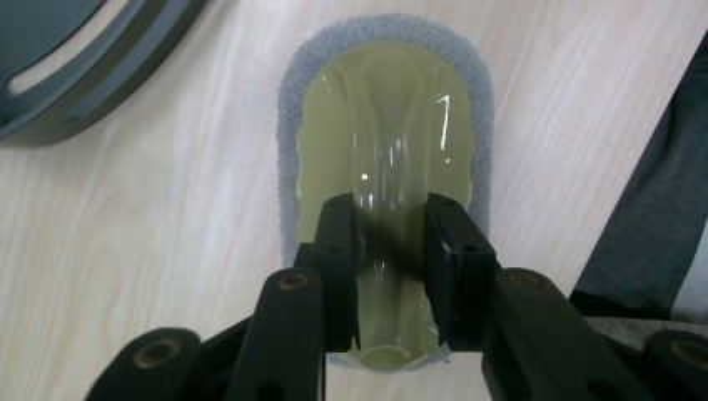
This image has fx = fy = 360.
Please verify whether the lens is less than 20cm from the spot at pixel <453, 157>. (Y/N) Y
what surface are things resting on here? a pale wood-grain tabletop
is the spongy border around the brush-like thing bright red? no, the spongy border is grey.
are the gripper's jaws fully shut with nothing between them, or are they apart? they're apart, partly open around the raised handle.
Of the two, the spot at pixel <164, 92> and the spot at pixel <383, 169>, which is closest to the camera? the spot at pixel <383, 169>
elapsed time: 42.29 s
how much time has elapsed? 42.29 seconds have elapsed.
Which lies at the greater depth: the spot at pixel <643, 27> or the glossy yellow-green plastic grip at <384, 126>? the spot at pixel <643, 27>
